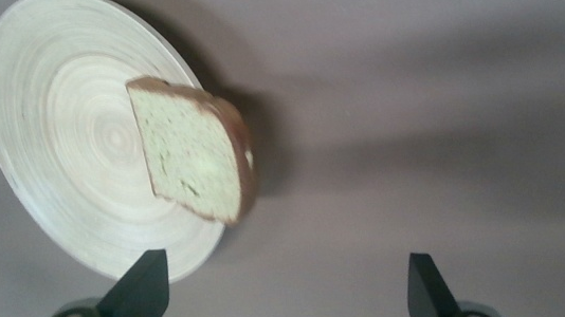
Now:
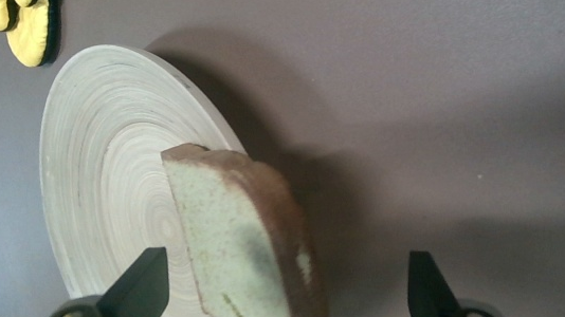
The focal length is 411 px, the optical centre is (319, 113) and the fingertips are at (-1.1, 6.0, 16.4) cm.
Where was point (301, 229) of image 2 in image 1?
[248, 140]
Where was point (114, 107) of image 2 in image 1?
[69, 38]
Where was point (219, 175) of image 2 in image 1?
[193, 104]
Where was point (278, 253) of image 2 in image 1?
[236, 152]
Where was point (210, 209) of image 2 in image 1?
[178, 125]
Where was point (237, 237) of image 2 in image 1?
[203, 142]
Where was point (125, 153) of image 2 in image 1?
[76, 77]
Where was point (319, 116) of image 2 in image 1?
[252, 66]
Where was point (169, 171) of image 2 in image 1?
[134, 96]
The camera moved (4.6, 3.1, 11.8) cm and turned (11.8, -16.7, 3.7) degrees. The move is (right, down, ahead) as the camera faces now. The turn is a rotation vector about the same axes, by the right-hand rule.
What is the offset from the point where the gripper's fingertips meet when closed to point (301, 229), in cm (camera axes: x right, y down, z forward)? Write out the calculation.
Same point in image 1: (248, 140)
Lens distortion: small
Corrected for the turn = (248, 140) rotated by (-11.8, 16.7, -3.7) degrees = (373, 228)
Parallax in x = 373 − 301 = 72 px
Pixels from centre = 373 − 319 = 54 px
Depth = (focal length × move right − pixels from centre × move ahead) ÷ parallax = (411 × 4.6 − 54 × 11.8) ÷ 72 = (1890.6 − 637.2) ÷ 72 = 1253.4 ÷ 72 = 17.4 cm
Right of the camera = (x − centre x) × depth ÷ focal length = (301 − 319) × 17.4 ÷ 411 = -0.8 cm
Down from the camera = (y − centre y) × depth ÷ focal length = (229 − 113) × 17.4 ÷ 411 = 4.9 cm
Offset = (right, down, depth) − fingertips = (-0.8, 4.9, 17.4) − (-1.1, 6.0, 16.4) = (0.3, -1.1, 1.0) cm
Between the fingers? maybe
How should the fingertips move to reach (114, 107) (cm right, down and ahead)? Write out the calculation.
Same point in image 1: (69, 38)
Lens distortion: small
Corrected for the turn = (69, 38) rotated by (-11.8, 16.7, -3.7) degrees = (213, 138)
Parallax in x = 213 − 114 = 99 px
Pixels from centre = 213 − 319 = -106 px
Depth = (focal length × move right − pixels from centre × move ahead) ÷ parallax = (411 × 4.6 − (-106) × 11.8) ÷ 99 = (1890.6 − (-1250.8)) ÷ 99 = 3141.4 ÷ 99 = 31.7 cm
Right of the camera = (x − centre x) × depth ÷ focal length = (114 − 319) × 31.7 ÷ 411 = -15.8 cm
Down from the camera = (y − centre y) × depth ÷ focal length = (107 − 113) × 31.7 ÷ 411 = -0.5 cm
Offset = (right, down, depth) − fingertips = (-15.8, -0.5, 31.7) − (-1.1, 6.0, 16.4) = (-14.7, -6.5, 15.3) cm
Between the fingers? no
